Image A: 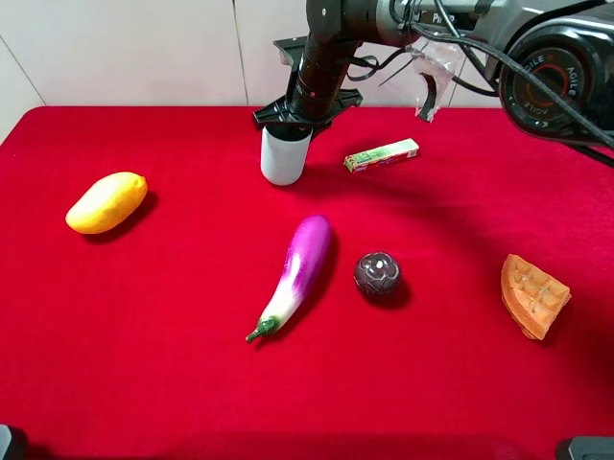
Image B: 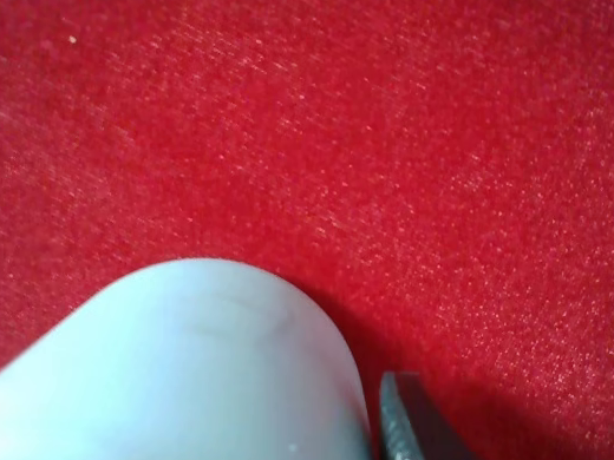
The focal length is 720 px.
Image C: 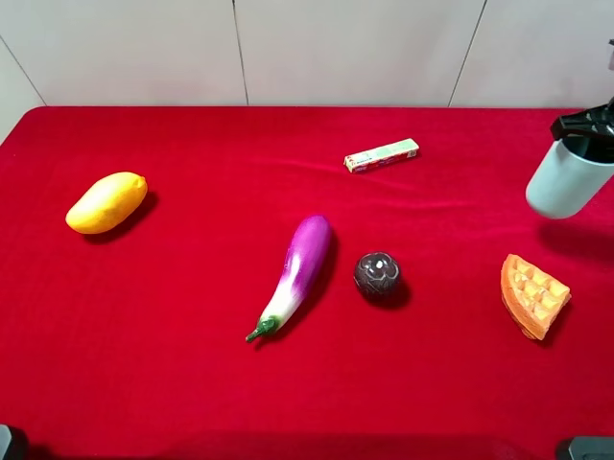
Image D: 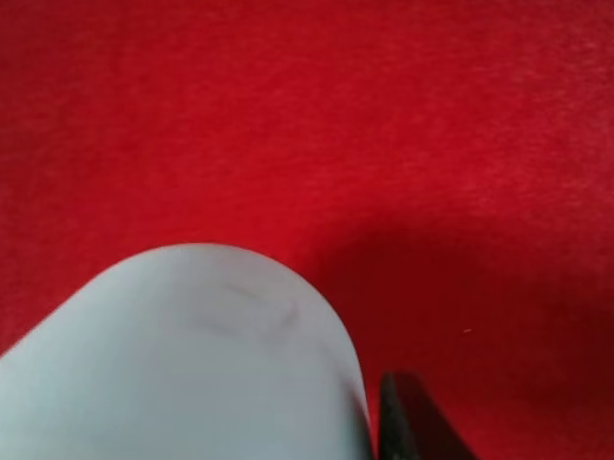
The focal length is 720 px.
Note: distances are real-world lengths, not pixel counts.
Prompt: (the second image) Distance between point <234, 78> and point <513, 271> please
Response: 7.9 cm.

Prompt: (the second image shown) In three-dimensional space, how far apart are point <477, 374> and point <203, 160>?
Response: 8.1 cm.

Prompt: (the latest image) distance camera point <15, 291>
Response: 23.4 cm.

